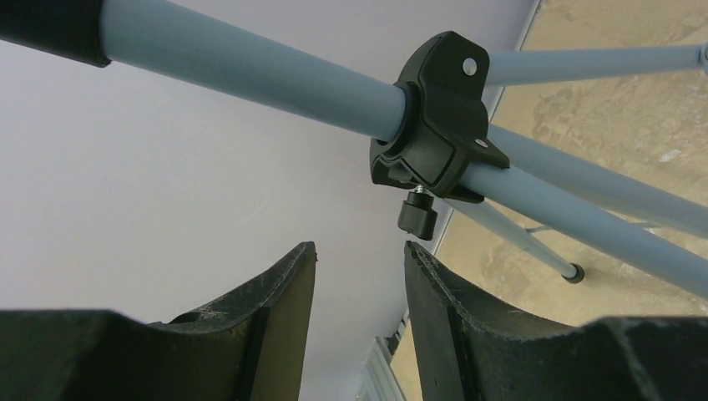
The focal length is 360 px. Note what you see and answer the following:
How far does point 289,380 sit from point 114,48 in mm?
100

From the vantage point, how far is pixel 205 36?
98 mm

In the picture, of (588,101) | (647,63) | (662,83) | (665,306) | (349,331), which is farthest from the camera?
(349,331)

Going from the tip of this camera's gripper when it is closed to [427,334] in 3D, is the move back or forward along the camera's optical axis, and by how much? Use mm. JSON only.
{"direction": "back", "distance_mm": 46}

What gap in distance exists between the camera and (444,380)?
8.1cm

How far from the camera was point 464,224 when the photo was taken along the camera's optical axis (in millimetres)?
563

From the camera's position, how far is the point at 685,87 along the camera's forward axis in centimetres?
31.9

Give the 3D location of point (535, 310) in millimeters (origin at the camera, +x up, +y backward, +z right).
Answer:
(-121, -417, 202)

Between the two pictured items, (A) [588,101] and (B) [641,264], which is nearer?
(B) [641,264]

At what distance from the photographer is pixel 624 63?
0.563 ft

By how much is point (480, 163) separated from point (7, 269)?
2.026 ft

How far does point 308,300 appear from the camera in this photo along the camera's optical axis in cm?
13.6

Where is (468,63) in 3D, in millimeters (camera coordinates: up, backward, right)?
(50, -127, 38)

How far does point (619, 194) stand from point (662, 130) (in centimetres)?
22.3

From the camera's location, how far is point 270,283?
0.10m

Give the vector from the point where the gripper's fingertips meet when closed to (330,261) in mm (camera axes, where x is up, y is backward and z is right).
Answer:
(-69, -477, -51)

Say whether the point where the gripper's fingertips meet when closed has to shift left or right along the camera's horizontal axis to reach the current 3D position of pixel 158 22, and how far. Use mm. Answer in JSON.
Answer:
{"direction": "left", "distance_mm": 51}

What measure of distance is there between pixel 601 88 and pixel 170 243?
584 millimetres

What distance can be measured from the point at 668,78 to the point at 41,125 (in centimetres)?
66.3

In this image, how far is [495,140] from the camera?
0.496 ft

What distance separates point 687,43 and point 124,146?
61.2 cm

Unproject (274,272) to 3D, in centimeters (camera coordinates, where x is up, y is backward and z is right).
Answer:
(-2.0, -10.7, -2.5)

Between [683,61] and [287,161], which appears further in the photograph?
[287,161]

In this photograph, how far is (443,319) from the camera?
0.268 ft

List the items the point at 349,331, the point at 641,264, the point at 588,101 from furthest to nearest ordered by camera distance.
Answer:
the point at 349,331
the point at 588,101
the point at 641,264

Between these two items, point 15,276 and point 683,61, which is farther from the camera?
point 15,276

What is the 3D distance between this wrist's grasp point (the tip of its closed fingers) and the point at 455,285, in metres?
0.06
